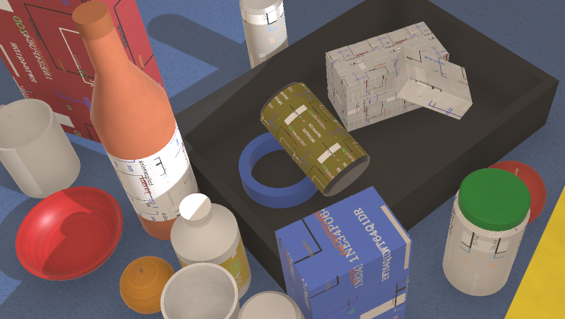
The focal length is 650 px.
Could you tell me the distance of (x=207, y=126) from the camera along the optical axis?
0.796 m

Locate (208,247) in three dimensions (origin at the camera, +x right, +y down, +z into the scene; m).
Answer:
(-0.069, 0.083, 0.613)

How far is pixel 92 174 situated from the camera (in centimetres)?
82.1

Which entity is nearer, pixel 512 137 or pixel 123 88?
pixel 123 88

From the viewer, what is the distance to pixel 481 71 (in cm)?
82.2

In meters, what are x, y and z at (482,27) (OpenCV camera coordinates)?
(0.280, -0.186, 0.917)

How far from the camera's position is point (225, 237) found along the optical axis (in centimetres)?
62.0

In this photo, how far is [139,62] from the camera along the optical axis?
0.728 m

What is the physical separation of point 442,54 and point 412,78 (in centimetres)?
8.5

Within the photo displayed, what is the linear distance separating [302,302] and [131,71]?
0.836 ft

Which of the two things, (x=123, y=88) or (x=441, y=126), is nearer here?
(x=123, y=88)

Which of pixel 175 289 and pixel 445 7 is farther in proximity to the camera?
pixel 445 7

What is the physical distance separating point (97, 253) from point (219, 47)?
0.358m

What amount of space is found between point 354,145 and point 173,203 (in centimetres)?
20.4

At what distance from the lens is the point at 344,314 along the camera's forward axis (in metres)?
0.571

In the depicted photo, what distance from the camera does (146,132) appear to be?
0.609 m

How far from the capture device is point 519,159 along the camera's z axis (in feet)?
2.532
